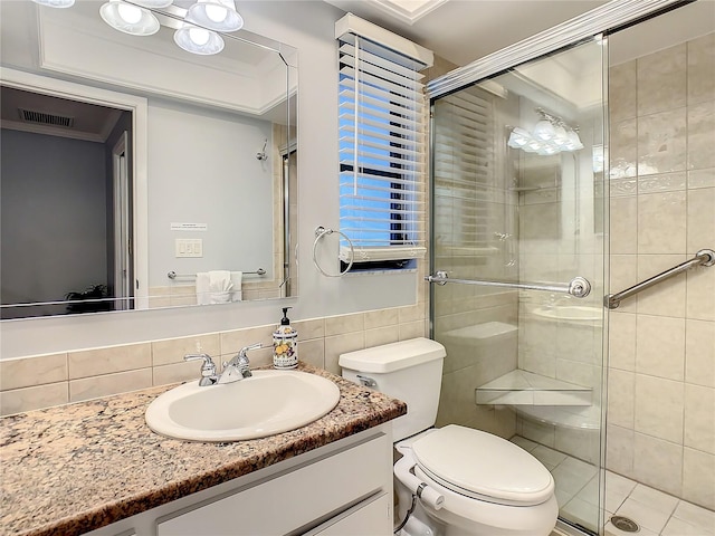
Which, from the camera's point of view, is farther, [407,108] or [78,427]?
[407,108]

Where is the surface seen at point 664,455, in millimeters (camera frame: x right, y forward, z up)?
(1550, 2020, -946)

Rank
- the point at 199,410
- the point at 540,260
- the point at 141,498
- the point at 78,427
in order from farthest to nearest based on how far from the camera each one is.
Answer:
1. the point at 540,260
2. the point at 199,410
3. the point at 78,427
4. the point at 141,498

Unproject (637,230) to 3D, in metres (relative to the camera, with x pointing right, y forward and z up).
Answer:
(1.45, 2.08, 0.19)

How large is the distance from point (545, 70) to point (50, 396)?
2018mm

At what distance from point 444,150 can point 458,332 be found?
0.91 meters

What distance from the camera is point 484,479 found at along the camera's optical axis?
1.29 m

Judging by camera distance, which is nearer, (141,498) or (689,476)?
(141,498)

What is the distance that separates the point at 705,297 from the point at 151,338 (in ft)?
7.72

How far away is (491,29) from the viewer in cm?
176

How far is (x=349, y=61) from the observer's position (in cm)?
160

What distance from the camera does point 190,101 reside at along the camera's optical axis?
128 centimetres

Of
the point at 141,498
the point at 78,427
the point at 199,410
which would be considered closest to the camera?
the point at 141,498

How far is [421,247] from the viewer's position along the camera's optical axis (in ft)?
6.20

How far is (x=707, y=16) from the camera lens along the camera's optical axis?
1697mm

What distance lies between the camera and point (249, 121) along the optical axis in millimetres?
1397

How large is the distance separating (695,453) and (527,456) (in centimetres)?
112

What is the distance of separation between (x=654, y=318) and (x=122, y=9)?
2.57m

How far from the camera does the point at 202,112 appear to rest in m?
1.30

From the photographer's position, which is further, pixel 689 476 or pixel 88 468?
pixel 689 476

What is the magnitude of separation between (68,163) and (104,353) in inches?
20.6

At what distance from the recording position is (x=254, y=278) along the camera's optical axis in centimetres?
140

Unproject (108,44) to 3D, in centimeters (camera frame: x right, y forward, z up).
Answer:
(-70, 112, 63)
